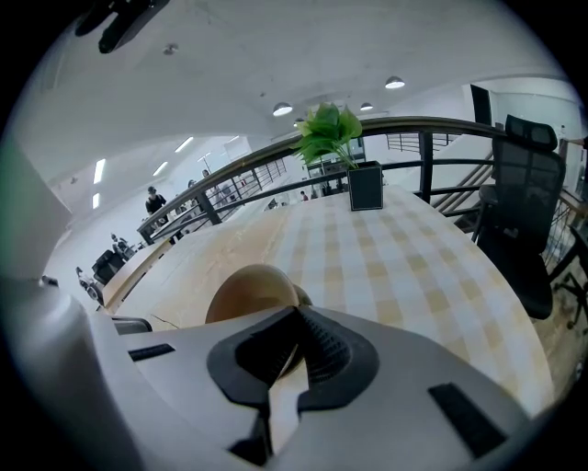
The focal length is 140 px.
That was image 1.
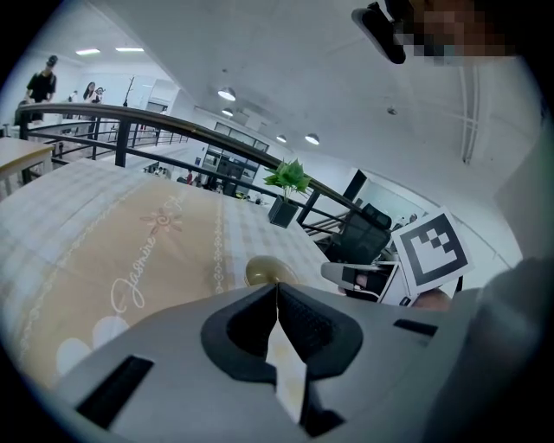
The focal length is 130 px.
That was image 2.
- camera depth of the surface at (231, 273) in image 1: 0.305 metres
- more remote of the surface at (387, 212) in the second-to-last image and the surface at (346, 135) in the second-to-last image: The surface at (387, 212) in the second-to-last image
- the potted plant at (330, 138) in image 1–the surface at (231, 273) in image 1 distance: 0.373 metres
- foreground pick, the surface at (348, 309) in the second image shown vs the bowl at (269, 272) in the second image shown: The surface at (348, 309) in the second image shown
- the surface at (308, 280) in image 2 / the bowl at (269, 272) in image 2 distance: 0.148 metres
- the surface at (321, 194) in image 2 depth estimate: 1.087 metres
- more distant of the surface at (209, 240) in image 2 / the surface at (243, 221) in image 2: The surface at (243, 221) in image 2
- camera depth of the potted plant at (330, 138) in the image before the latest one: 0.250 metres
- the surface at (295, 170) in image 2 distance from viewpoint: 0.461 metres
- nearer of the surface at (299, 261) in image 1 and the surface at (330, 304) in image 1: The surface at (330, 304) in image 1
